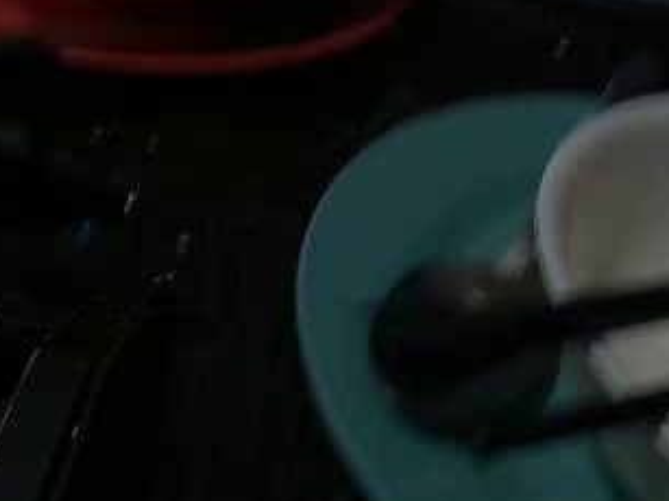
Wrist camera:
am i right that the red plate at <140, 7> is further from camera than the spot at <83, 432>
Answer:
Yep
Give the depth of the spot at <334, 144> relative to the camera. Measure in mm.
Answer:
The camera is 286 millimetres from the spot at <334, 144>.
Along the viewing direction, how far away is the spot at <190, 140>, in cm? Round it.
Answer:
28 centimetres from the camera.
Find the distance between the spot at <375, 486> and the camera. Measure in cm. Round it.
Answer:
The depth is 17 centimetres.
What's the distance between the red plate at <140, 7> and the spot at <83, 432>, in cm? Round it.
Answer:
~24 centimetres
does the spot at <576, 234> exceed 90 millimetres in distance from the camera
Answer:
Yep
